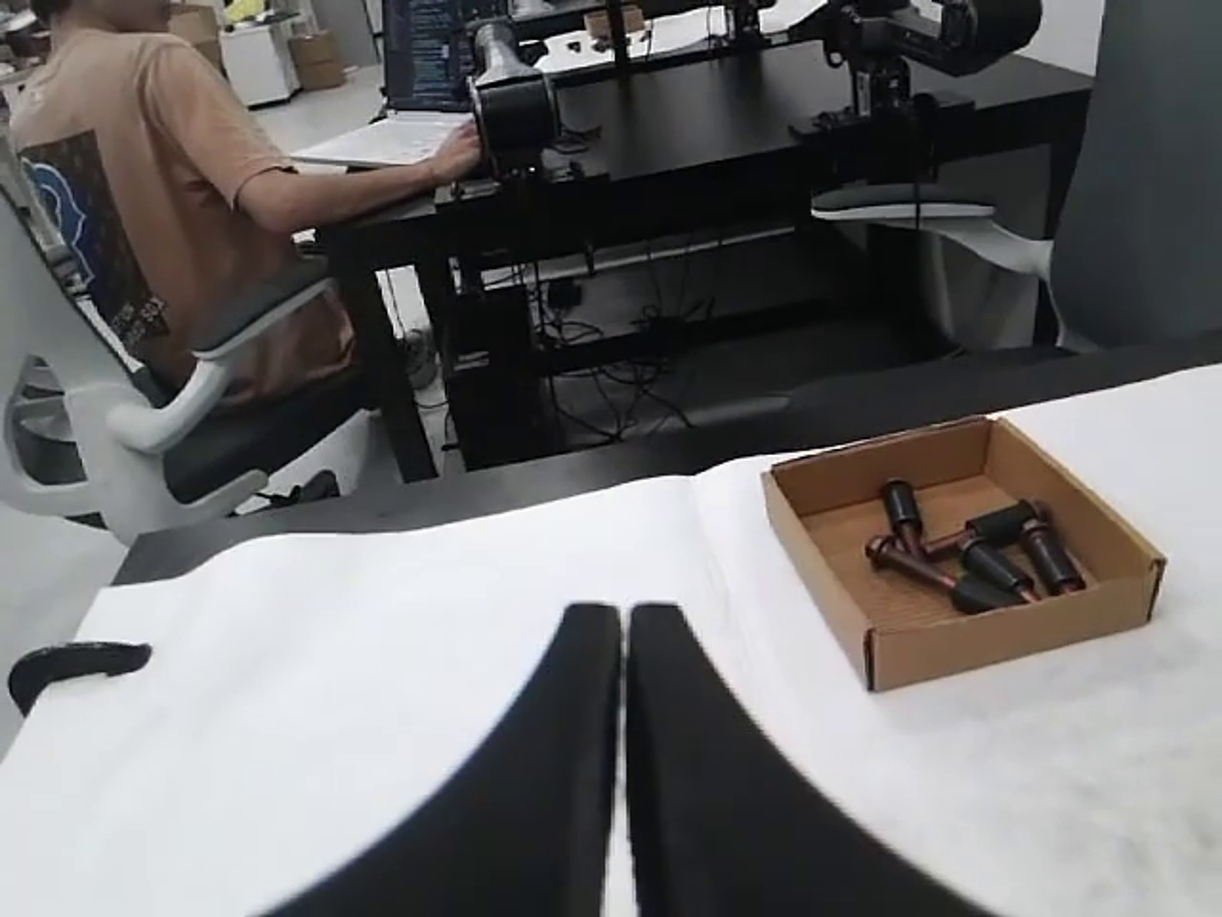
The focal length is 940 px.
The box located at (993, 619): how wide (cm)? 16.1 cm
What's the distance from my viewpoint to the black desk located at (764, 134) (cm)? About 145.3 cm from the camera.
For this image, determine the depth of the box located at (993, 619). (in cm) It's about 45.3 cm away.
